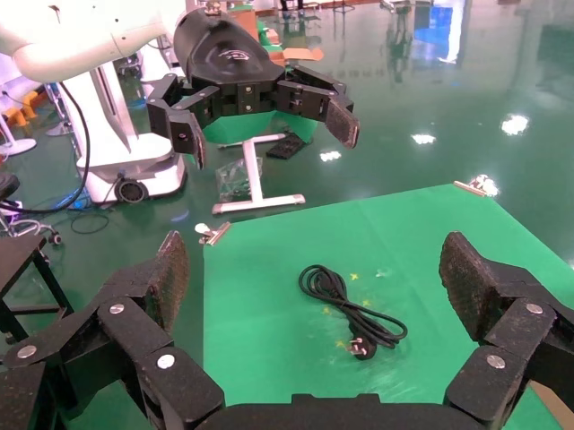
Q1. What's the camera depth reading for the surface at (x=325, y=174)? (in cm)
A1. 250.6

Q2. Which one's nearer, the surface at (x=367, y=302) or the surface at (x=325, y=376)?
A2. surface at (x=325, y=376)

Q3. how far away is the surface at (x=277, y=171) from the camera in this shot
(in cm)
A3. 262.6

